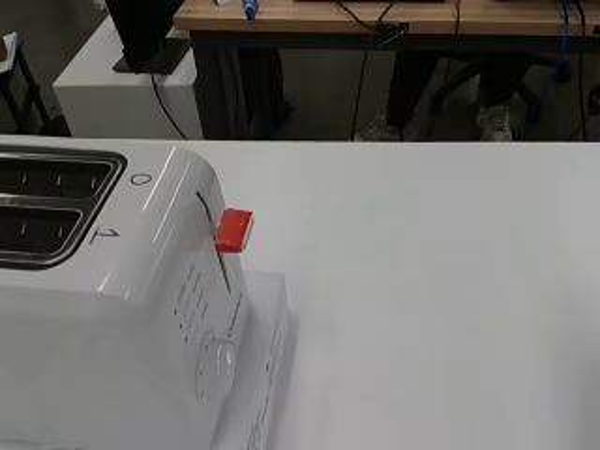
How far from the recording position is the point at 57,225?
356 mm

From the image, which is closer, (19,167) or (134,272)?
(134,272)

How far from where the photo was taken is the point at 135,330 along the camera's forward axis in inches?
12.24

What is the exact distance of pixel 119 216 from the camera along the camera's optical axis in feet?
1.122

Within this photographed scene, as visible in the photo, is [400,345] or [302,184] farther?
[302,184]

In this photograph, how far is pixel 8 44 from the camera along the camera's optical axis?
196.7 centimetres

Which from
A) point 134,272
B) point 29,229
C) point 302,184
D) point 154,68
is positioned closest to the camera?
point 134,272

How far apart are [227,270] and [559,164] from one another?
48.0 cm

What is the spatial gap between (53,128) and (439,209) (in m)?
1.829

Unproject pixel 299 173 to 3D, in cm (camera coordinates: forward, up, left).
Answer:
(72.7, 6.6, 0.5)

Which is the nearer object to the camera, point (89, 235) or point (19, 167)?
point (89, 235)

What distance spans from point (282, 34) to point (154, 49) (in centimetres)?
35.6

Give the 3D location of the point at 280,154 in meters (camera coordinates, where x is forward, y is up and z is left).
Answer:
(0.758, 0.094, 0.030)

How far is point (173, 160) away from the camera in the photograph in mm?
380

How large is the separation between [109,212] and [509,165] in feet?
1.744

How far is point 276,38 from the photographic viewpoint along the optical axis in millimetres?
1291

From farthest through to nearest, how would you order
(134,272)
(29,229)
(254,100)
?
1. (254,100)
2. (29,229)
3. (134,272)

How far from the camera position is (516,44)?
4.011 feet

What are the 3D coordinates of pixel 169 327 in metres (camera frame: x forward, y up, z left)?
(0.335, -0.060, 0.078)

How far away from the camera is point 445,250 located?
620 mm

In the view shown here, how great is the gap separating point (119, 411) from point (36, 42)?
9.695ft

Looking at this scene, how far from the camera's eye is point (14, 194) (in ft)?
1.246

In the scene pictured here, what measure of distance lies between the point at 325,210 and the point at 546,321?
0.870ft
